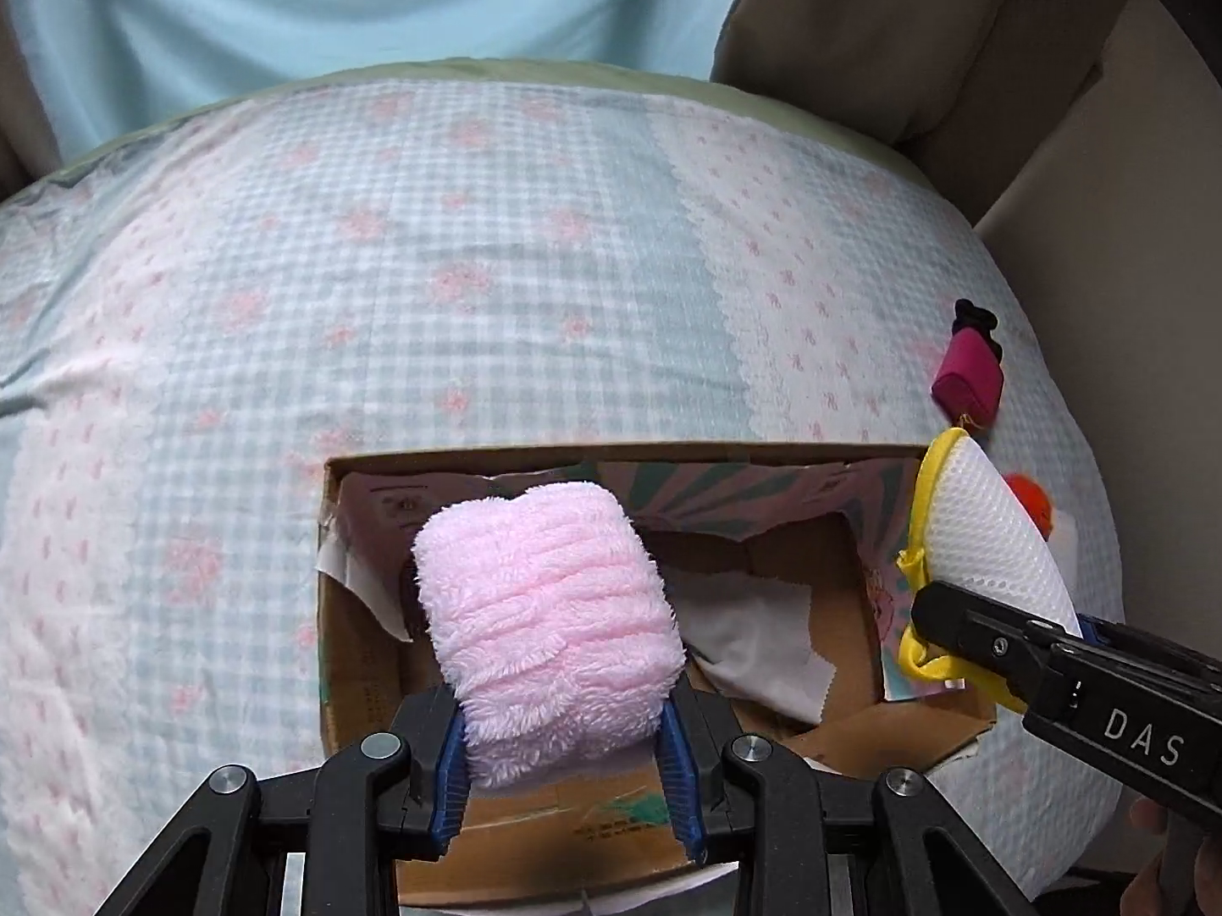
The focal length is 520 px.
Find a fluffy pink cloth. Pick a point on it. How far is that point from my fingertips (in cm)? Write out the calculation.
Where the fingertips would meet: at (568, 653), depth ~ 13.1 cm
Fluffy pink cloth: at (555, 640), depth ~ 10.2 cm
Ahead = object depth - fingertip depth = 10.2 - 13.1 = -2.9 cm
Right of the fingertips ~ -0.2 cm
Down from the fingertips ~ -1.0 cm
Straight-line distance = sqrt(ahead**2 + right**2 + down**2) = sqrt((-2.9)**2 + (-0.2)**2 + (-1.0)**2) = 3.1 cm
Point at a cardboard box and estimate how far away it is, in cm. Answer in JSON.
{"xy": [583, 835], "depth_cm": 19.5}
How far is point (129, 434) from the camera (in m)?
0.27
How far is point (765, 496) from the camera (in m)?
0.26
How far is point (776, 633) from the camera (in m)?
0.29
